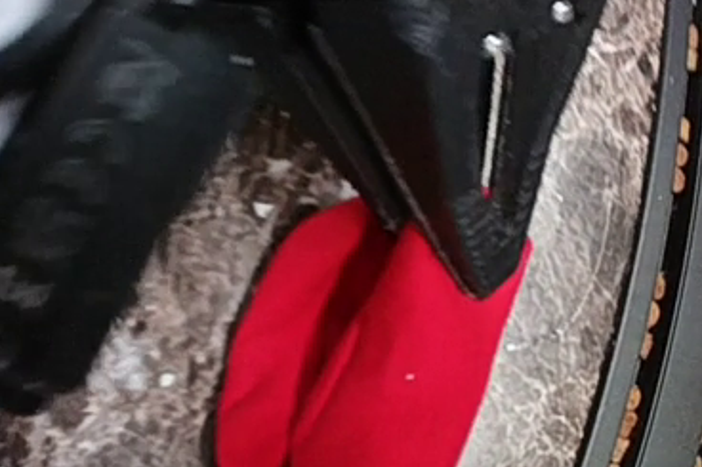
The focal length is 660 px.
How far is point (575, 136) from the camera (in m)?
0.174
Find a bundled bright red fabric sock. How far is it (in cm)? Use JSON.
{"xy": [359, 363], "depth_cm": 13.0}
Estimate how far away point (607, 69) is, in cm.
18.0
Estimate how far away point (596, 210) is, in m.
0.169
